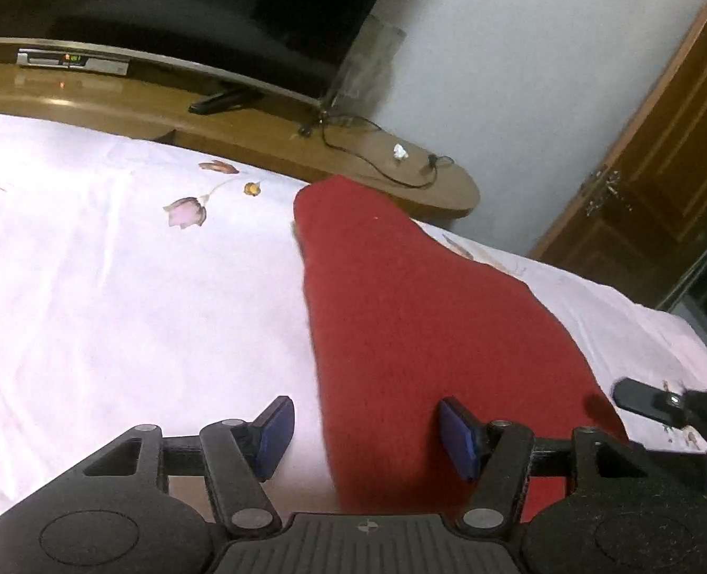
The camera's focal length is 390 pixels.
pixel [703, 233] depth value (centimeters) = 132.8
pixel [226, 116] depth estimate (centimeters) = 62.0
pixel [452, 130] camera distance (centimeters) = 106.2
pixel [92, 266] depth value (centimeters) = 17.2
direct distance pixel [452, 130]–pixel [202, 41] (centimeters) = 74.5
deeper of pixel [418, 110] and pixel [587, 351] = pixel [418, 110]
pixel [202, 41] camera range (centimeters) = 56.0
